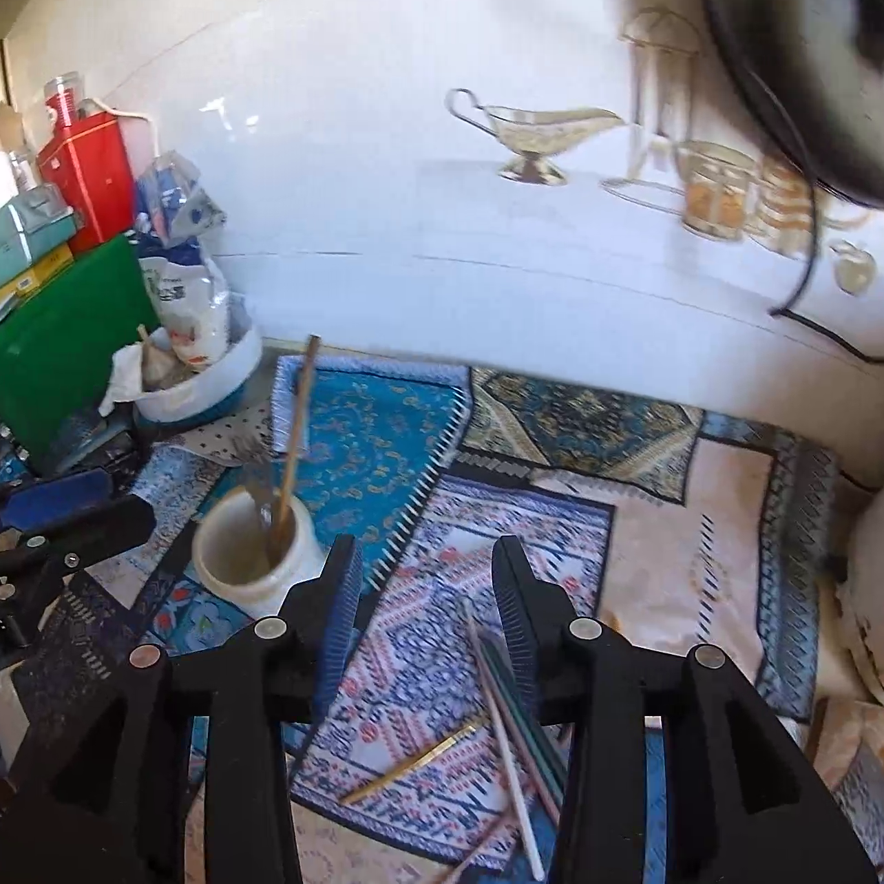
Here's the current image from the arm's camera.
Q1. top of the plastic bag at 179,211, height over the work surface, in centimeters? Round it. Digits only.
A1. 32

